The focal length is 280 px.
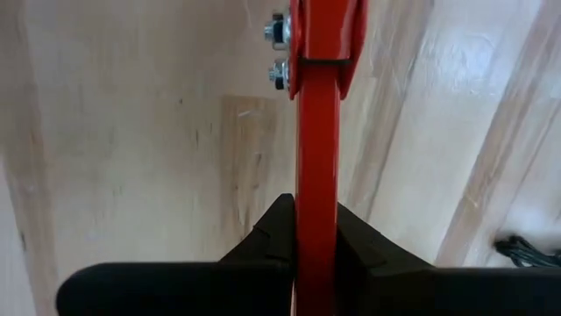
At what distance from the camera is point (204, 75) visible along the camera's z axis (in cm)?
10.3

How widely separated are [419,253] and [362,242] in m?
0.15

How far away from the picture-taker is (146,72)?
0.313 ft

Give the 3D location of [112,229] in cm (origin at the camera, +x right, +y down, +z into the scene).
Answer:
(-6.7, 2.7, 11.1)

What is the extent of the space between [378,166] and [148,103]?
11.3 centimetres

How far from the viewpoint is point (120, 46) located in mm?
90

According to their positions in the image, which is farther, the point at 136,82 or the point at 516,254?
the point at 516,254

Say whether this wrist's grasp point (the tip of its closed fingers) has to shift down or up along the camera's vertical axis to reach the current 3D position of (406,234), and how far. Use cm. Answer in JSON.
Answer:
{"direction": "down", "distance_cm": 2.9}

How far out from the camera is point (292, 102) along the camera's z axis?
0.12 metres

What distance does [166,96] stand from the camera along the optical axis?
101mm

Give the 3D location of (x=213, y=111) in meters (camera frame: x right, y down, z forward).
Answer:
(-0.027, -0.019, 0.109)

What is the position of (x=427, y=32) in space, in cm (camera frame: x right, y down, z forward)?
(6.7, -5.9, 13.1)

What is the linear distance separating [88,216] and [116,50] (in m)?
0.06

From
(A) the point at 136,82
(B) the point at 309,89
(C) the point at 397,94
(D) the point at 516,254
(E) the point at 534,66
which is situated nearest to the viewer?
(B) the point at 309,89

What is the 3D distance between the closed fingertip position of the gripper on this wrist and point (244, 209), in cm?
3.5

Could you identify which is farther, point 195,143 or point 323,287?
point 195,143

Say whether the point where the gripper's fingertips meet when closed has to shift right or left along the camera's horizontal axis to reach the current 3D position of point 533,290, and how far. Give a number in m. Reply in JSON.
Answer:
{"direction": "right", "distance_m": 0.021}

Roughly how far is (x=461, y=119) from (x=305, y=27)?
0.14 meters

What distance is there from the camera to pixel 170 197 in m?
0.12

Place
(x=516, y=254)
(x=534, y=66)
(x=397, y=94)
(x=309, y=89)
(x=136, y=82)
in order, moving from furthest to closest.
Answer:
(x=516, y=254) → (x=534, y=66) → (x=397, y=94) → (x=136, y=82) → (x=309, y=89)

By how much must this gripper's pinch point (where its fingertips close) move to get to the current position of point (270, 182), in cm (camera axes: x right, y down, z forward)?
(-1.6, -0.9, 2.0)

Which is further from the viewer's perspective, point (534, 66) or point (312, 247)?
point (534, 66)

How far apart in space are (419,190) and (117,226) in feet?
0.52

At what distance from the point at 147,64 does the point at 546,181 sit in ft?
0.95

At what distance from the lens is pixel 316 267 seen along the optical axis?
0.08 meters

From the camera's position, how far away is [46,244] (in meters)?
0.10

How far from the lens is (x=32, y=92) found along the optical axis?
8.6 centimetres
